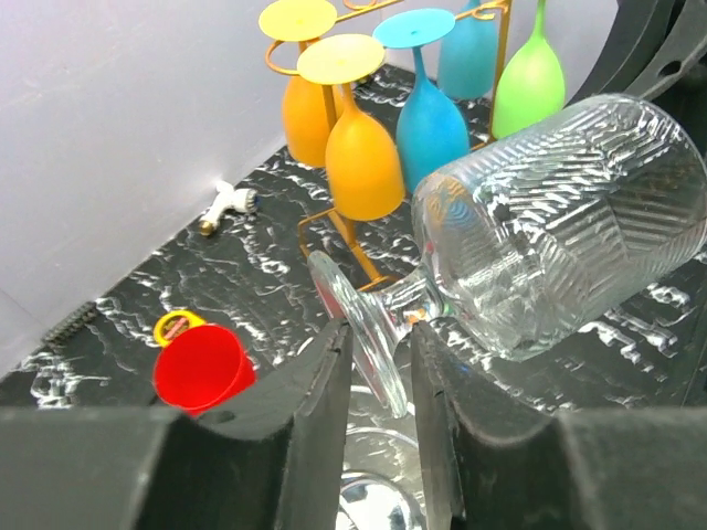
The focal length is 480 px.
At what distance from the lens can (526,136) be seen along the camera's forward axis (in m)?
0.150

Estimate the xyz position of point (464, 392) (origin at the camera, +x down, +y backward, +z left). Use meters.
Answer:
(0.023, -0.085, -0.020)

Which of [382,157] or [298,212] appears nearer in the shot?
[382,157]

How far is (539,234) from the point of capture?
13.1 cm

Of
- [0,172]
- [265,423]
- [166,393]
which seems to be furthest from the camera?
[0,172]

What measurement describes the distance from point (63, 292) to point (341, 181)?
0.445 m

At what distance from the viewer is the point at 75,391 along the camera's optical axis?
2.075 ft

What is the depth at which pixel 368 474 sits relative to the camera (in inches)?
20.72

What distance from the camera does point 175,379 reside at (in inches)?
18.46

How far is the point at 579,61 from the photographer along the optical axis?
2.473 ft

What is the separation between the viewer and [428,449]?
0.328 ft

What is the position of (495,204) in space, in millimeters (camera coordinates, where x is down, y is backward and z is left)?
(-17, -132, -40)

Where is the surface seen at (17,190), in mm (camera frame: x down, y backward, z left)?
(-86, -574, 387)

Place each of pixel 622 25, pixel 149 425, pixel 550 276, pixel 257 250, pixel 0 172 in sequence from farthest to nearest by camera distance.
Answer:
pixel 257 250 > pixel 0 172 > pixel 622 25 > pixel 550 276 > pixel 149 425

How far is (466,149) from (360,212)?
0.136 meters

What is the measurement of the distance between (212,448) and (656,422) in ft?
0.118

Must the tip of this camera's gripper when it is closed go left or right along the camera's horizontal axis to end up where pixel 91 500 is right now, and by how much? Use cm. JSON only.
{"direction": "left", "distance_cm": 2.5}

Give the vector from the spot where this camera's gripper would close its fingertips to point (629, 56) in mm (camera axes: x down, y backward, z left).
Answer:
(-108, -47, -110)

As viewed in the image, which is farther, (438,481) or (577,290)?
(577,290)

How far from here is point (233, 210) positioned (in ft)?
2.624

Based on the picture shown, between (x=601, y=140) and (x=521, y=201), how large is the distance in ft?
0.115

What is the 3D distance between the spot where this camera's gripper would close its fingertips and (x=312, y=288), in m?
0.545

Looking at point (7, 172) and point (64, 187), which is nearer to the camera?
point (7, 172)

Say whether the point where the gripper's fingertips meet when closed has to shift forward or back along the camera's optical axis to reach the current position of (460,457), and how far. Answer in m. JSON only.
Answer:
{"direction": "back", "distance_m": 0.087}

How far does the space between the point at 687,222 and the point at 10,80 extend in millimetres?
626

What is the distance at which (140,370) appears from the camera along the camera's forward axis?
25.25 inches

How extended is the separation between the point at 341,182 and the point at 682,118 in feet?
1.098
